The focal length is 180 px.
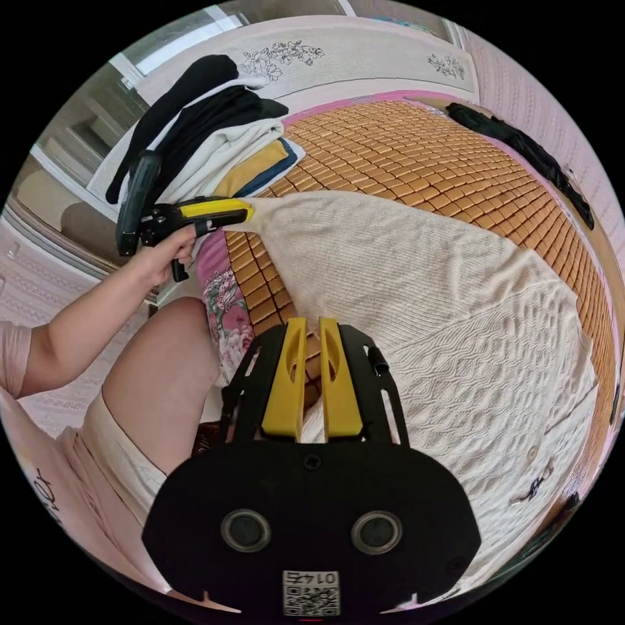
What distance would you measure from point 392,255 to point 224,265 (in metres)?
0.209

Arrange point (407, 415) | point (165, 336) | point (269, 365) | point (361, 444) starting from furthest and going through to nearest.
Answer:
point (165, 336) → point (407, 415) → point (269, 365) → point (361, 444)

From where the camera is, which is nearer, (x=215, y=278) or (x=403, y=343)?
(x=403, y=343)

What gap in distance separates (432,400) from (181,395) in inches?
11.14

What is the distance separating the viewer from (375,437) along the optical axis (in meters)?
0.054

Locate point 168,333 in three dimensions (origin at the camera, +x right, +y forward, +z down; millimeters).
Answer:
(-194, 204, 20)

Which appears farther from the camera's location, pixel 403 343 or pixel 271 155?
pixel 271 155

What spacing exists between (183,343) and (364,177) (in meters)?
0.339

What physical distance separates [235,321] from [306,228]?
13.6 cm

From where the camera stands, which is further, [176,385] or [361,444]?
[176,385]

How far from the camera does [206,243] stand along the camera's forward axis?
0.856ft

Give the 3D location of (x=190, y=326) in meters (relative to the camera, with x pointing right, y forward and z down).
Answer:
(-0.169, 0.225, 0.012)

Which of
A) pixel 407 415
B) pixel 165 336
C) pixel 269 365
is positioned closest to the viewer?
pixel 269 365

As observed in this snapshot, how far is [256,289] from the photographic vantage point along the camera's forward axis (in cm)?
19.8

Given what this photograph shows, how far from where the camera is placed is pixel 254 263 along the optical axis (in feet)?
0.687

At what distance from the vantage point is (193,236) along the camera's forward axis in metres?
0.181

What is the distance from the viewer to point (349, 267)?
183mm

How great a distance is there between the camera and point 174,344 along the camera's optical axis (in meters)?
0.201

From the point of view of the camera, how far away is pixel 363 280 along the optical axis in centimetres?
17.8

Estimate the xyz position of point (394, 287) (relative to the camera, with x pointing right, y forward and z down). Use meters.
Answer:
(0.084, 0.170, -0.031)

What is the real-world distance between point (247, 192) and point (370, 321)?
0.932ft

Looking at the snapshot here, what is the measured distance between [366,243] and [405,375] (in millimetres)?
141

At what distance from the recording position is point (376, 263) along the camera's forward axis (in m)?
0.179
